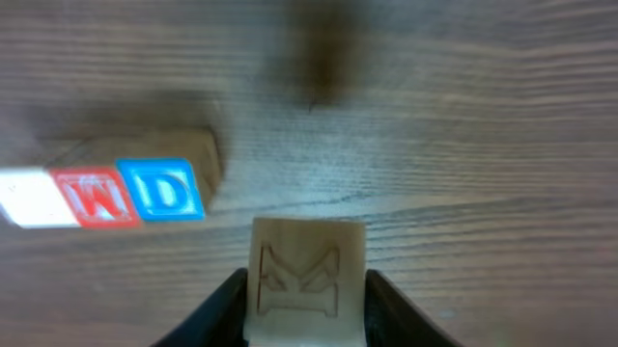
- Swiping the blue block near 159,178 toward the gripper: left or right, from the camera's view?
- Right
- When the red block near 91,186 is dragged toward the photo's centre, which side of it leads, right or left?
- Right
